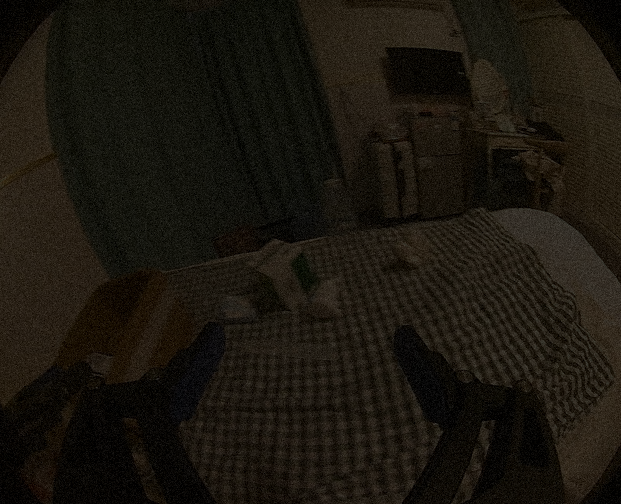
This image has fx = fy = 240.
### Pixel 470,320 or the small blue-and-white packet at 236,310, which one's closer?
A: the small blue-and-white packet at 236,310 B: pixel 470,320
B

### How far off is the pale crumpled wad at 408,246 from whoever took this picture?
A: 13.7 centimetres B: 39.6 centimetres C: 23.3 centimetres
B

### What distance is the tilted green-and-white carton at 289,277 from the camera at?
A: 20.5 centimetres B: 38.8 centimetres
B

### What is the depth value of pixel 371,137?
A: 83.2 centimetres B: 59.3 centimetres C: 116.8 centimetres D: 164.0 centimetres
D

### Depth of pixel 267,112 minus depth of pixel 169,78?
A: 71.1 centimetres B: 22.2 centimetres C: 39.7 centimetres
A

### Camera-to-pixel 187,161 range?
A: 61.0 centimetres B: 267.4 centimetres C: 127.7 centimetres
C

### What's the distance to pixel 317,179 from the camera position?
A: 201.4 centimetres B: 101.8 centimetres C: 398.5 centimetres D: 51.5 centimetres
A

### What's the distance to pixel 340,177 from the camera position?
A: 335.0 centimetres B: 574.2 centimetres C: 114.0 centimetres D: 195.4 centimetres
D

